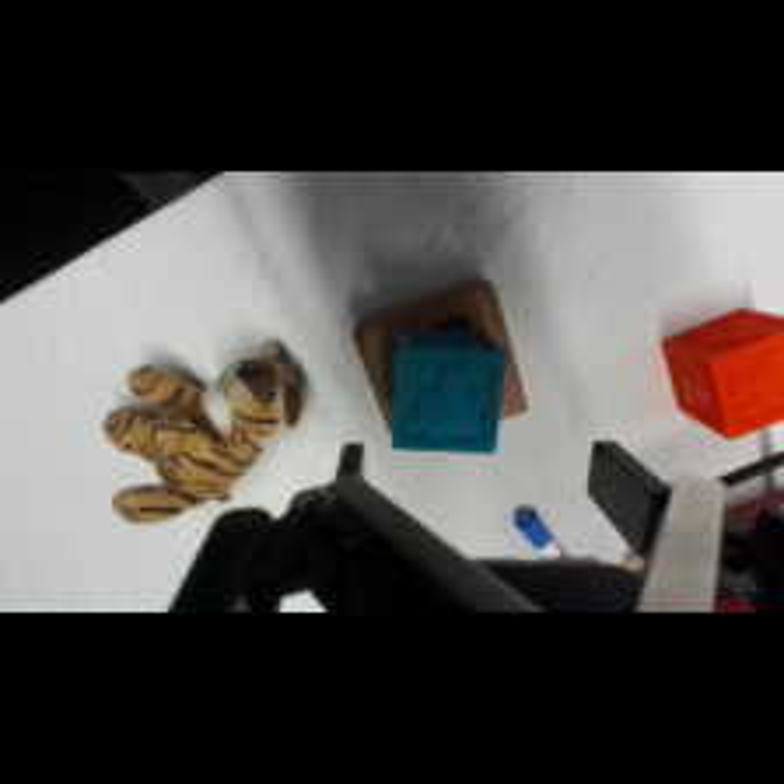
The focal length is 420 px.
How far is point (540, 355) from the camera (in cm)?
29.3
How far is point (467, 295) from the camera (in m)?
0.245
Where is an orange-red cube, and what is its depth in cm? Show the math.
Pixel: (733, 369)
Opposite edges: (722, 316), (722, 435)
Apparent span = 435 − 316 = 119 px
True span ≈ 7.7 cm
Distance = focal length × true span ÷ apparent span = 420 × 7.7 ÷ 119 = 27.2 cm
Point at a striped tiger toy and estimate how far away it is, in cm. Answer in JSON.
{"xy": [197, 435], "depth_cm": 26.1}
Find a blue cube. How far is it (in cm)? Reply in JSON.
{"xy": [449, 393], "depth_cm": 21.6}
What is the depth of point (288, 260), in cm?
27.6
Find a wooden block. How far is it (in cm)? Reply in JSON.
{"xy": [512, 390], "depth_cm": 26.6}
